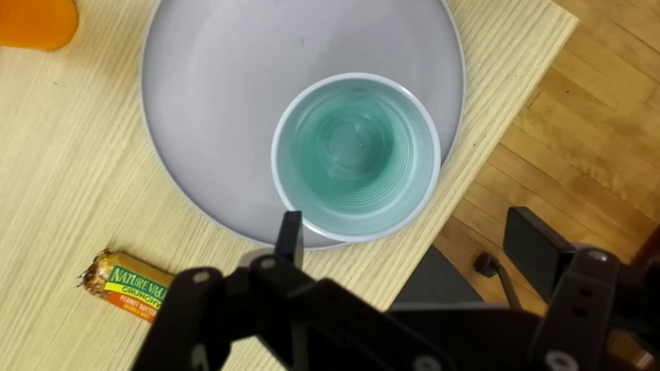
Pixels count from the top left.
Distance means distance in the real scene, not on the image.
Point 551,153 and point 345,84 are 106.4 centimeters apart.
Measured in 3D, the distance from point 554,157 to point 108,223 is 112.7 centimeters.
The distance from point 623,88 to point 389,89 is 114.9 centimeters.
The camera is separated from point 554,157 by 108.7 centimeters.
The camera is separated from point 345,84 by 22.2 centimeters.
